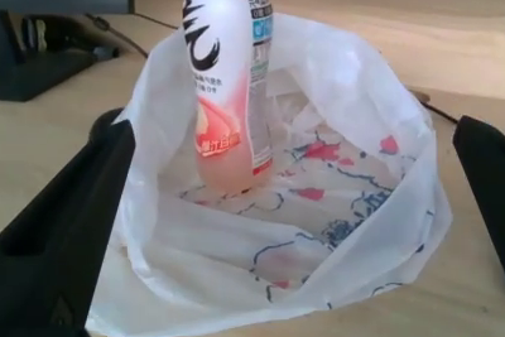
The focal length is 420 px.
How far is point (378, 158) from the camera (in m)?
0.407
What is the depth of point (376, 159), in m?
0.408
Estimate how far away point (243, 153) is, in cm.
34.5
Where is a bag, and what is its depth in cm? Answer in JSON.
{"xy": [287, 250], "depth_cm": 29.7}
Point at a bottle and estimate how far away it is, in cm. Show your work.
Location: (227, 8)
Edges: (188, 58), (268, 58)
Size in the image = 268 − 188 = 80 px
Physical size ≈ 6.0 cm
Depth = focal length × physical size ÷ size in the image = 420 × 6.0 ÷ 80 = 31.5 cm
